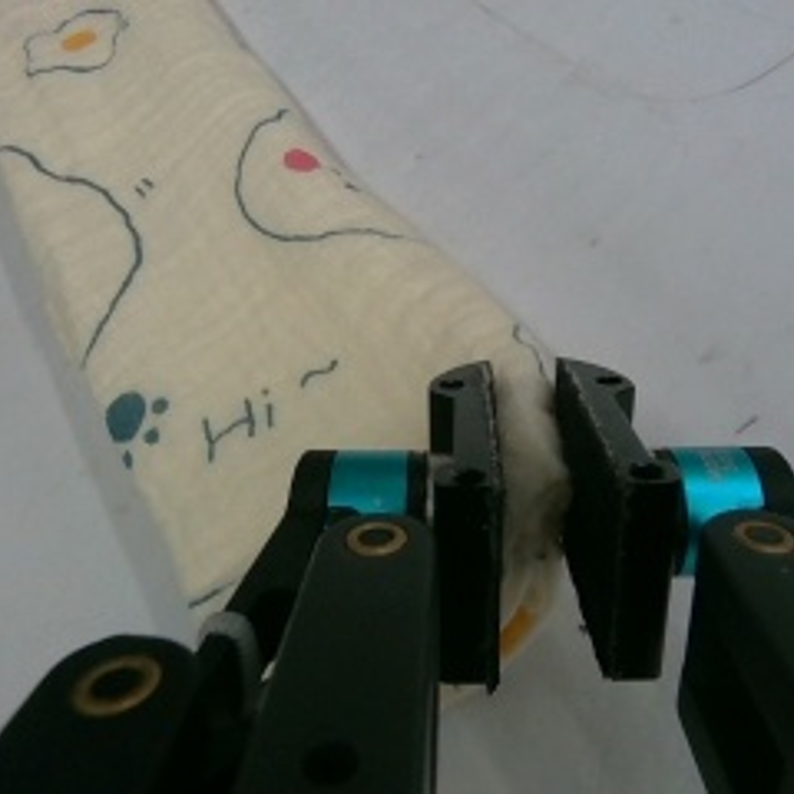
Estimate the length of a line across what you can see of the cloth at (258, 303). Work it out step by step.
Actual size ≈ 7.9 cm
Endpoints: (93, 387), (412, 227)
Size in pixels = sqrt((412 - 93)^2 + (387 - 227)^2) = 357 px
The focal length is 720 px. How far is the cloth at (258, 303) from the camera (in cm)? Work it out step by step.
Distance from the camera = focal length * actual size / size in pixels = 720 * 7.9 / 357 = 15.9 cm
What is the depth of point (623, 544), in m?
0.076
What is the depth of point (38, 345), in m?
0.175
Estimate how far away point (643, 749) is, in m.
0.106
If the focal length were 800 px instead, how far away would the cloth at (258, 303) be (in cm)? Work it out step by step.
Distance from the camera = focal length * actual size / size in pixels = 800 * 7.9 / 357 = 17.7 cm
